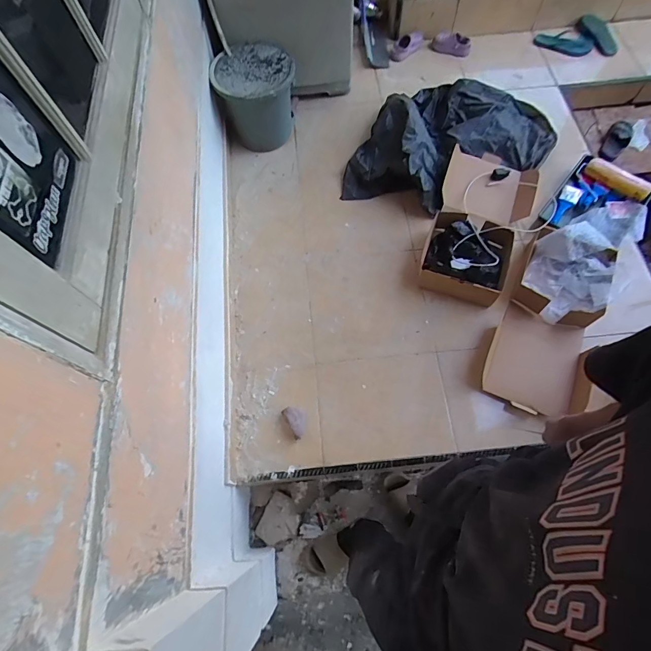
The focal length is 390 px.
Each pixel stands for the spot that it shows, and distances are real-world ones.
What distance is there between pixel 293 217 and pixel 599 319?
44.11 inches

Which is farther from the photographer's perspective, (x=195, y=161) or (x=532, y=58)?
(x=532, y=58)

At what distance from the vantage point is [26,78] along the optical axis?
0.484 meters

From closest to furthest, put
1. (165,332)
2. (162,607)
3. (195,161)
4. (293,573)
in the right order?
(162,607) → (165,332) → (195,161) → (293,573)

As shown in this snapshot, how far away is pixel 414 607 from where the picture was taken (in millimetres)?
497

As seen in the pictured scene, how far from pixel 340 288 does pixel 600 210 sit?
999mm

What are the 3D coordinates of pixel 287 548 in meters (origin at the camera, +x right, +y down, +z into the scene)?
(-0.126, 0.741, 1.311)

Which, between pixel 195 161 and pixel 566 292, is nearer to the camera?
pixel 195 161

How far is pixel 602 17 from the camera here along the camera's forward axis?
1854 mm

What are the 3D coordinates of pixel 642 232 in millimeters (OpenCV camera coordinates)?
(1113, -325, 1385)

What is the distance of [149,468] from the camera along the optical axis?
658 mm

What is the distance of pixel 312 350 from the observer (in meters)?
1.303

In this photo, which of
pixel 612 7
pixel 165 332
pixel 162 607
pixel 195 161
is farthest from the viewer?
pixel 612 7

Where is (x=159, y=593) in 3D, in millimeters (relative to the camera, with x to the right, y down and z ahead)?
(-274, 442, 651)

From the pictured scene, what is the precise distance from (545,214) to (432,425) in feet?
2.911

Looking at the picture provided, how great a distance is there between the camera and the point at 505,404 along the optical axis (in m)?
1.216

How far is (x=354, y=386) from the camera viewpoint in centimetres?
125.4

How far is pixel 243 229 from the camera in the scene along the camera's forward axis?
149.0 centimetres

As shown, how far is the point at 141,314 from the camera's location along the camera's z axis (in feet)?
2.281

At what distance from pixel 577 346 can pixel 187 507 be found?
50.93 inches

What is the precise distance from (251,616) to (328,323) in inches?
32.89

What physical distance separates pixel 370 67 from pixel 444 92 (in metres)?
0.424

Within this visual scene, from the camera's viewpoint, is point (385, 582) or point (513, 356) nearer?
point (385, 582)
